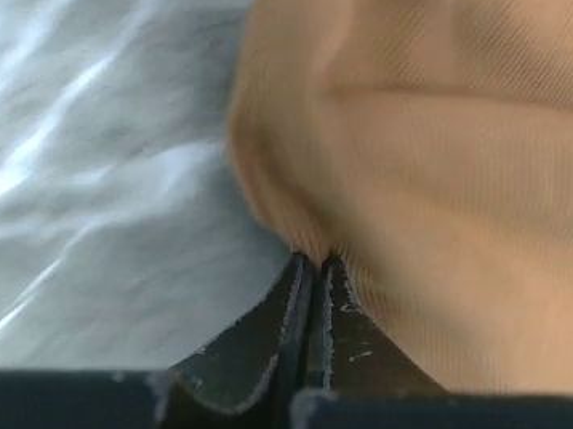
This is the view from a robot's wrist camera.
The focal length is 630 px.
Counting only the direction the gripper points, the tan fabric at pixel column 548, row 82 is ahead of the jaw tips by 4.6 cm.
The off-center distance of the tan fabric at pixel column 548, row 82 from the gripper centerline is 5.8 cm right.
